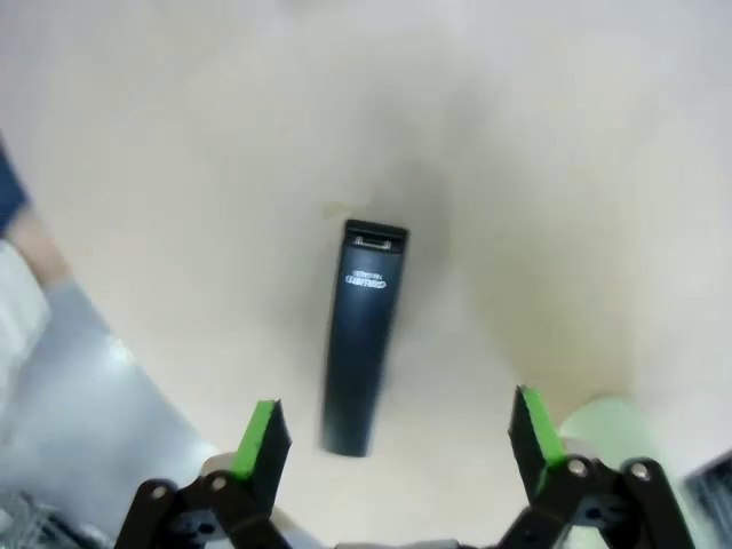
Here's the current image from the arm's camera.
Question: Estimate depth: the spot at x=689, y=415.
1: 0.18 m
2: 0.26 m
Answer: 2: 0.26 m

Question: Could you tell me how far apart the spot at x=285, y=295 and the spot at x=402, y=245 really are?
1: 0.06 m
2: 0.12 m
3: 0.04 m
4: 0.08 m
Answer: 4: 0.08 m

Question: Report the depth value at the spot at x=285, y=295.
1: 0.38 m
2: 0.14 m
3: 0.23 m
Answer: 3: 0.23 m

